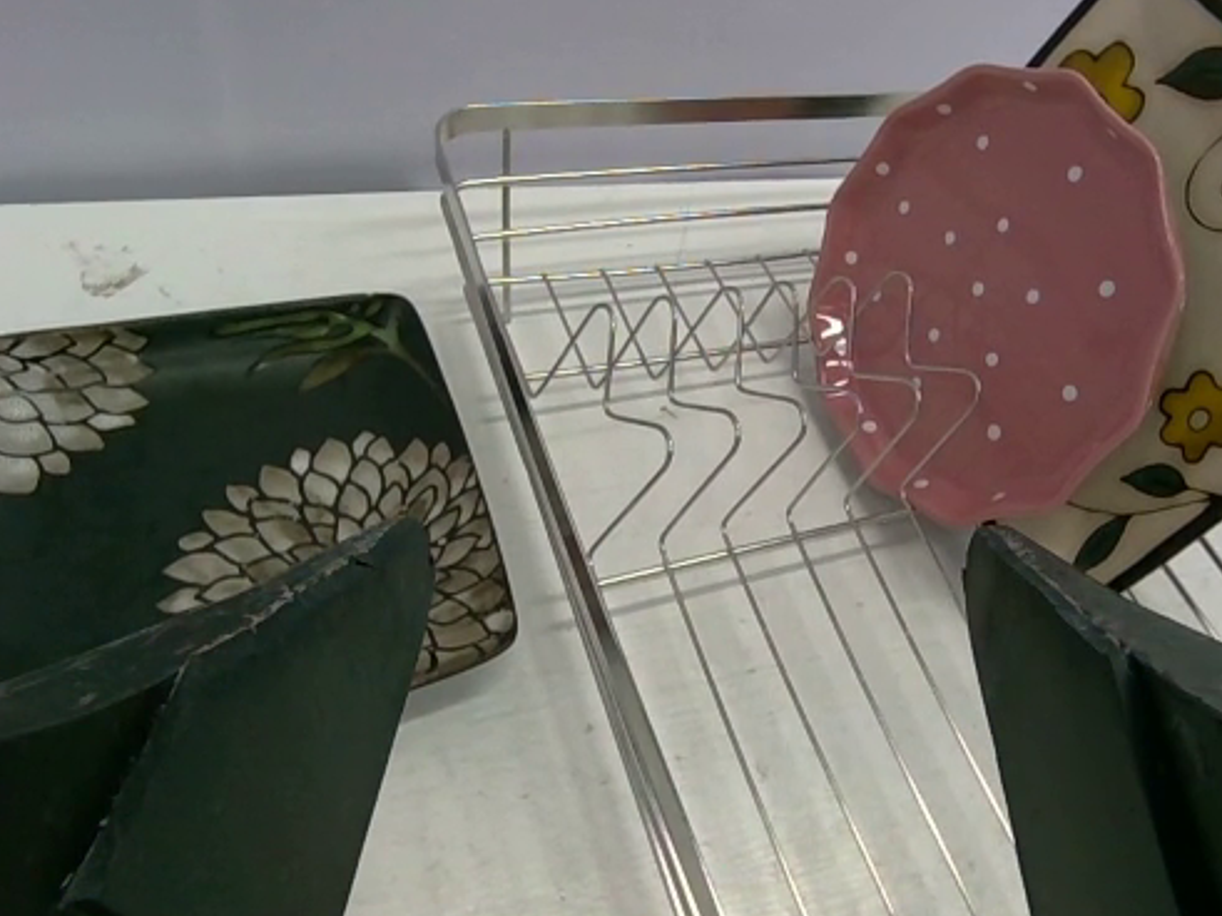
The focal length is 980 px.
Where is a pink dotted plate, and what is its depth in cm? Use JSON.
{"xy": [999, 282], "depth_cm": 41.7}
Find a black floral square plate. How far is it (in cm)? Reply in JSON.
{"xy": [145, 469], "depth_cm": 38.6}
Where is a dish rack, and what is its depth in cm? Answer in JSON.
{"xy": [765, 606], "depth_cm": 42.9}
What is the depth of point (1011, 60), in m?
0.617
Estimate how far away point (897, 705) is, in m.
0.415
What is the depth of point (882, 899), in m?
0.364
